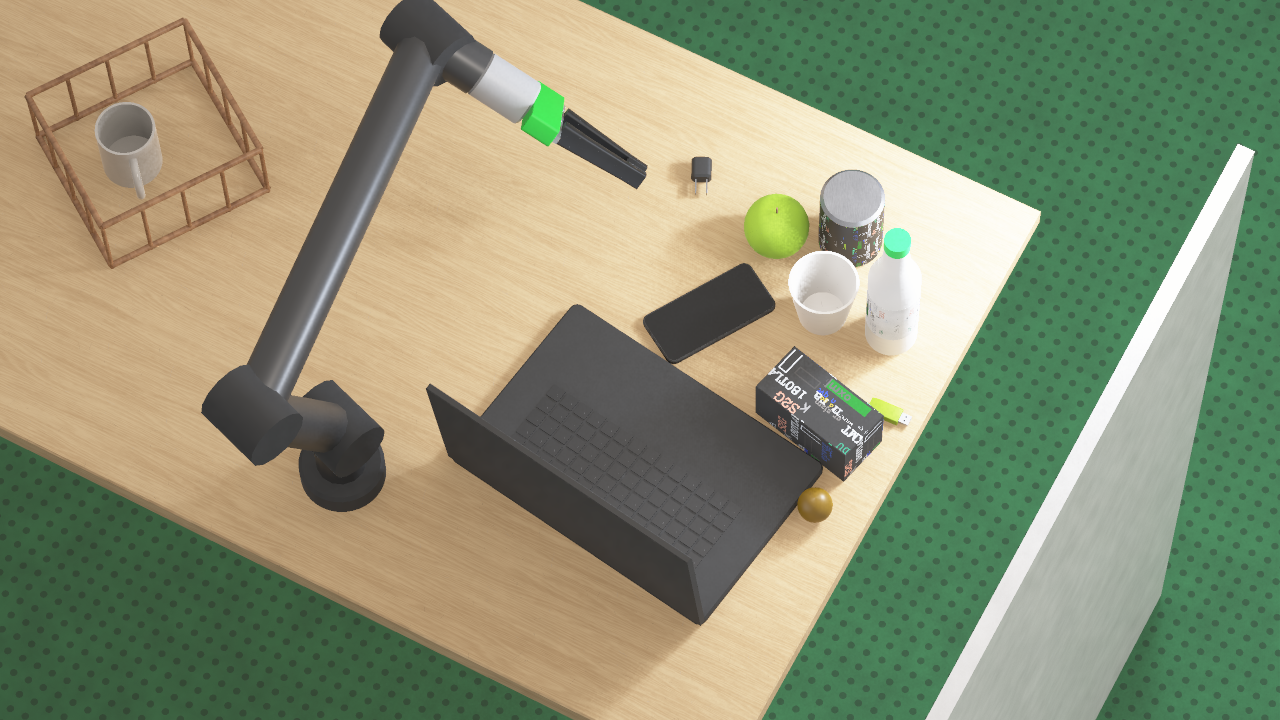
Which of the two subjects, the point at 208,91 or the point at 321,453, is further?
the point at 208,91

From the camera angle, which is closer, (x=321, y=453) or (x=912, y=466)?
(x=321, y=453)

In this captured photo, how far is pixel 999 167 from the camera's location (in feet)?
21.646

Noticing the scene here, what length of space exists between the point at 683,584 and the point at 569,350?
0.385 metres

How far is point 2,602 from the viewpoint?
6340 millimetres

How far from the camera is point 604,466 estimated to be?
212.51 inches

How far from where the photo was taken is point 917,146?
21.699 feet

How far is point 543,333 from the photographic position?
5.486 meters

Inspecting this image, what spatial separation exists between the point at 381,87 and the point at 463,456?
1.385ft

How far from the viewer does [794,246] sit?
17.980 ft

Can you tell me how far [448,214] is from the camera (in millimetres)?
5554

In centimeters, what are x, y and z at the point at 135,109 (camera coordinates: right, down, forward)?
(-58.3, -29.0, 554.0)

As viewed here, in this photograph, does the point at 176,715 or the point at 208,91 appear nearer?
the point at 208,91

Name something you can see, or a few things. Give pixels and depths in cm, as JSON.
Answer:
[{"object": "laptop", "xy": [632, 462], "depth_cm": 539.9}, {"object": "plug", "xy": [701, 170], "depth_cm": 555.2}]

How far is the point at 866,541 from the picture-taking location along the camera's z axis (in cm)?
635.8

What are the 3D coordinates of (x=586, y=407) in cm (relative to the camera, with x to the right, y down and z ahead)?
(-6.1, 5.4, 543.0)

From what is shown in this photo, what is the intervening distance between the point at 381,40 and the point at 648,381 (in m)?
0.552

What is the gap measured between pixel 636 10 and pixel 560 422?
1.411 meters
